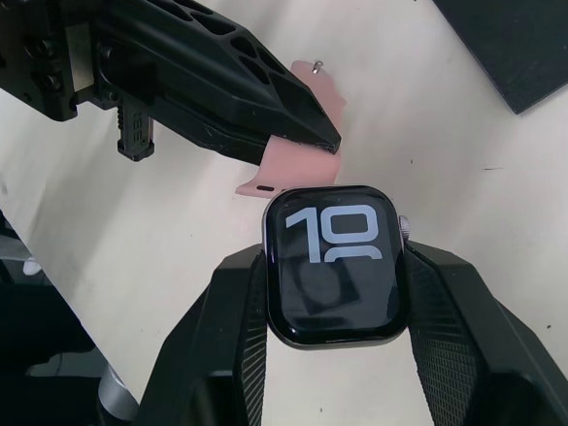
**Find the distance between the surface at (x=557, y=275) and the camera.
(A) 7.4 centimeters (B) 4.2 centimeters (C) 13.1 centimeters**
C

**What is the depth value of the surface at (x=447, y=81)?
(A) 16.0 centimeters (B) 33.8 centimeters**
A

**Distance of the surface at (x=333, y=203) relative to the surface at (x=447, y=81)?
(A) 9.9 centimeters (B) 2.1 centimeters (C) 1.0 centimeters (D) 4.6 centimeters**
A

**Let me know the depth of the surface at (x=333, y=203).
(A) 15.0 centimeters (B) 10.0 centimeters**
B

